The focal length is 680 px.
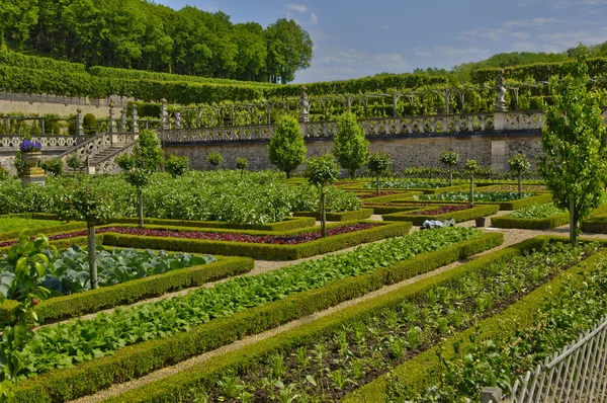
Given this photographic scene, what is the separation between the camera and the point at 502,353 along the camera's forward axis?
15.8 feet

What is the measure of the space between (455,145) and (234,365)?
78.2 feet

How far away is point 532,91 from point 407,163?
41.4ft

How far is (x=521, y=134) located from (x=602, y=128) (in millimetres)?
15940

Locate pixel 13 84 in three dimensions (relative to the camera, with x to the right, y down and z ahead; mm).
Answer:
(-21279, -8578, 49969)

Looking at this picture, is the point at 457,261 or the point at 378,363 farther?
the point at 457,261

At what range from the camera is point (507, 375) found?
168 inches

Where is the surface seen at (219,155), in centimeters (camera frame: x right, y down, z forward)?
(-403, -219, 3244)

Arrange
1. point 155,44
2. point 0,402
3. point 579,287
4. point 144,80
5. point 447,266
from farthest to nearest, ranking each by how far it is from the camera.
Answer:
point 155,44 > point 144,80 > point 447,266 > point 579,287 > point 0,402

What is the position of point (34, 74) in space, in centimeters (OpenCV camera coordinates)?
(-2032, -961, 5150)

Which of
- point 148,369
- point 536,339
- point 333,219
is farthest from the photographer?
point 333,219

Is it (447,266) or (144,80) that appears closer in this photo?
(447,266)

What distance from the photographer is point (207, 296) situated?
324 inches

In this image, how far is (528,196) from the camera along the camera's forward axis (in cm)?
1989

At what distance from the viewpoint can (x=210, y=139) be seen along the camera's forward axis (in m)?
36.9

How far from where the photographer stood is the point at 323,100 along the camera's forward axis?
1523 inches

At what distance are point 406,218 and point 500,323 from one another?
385 inches

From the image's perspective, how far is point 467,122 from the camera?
93.0 feet

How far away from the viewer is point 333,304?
8930 millimetres

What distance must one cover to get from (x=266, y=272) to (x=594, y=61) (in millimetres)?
32700

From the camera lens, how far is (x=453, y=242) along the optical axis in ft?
40.4

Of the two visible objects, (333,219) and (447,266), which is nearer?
(447,266)

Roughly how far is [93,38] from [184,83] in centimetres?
1724
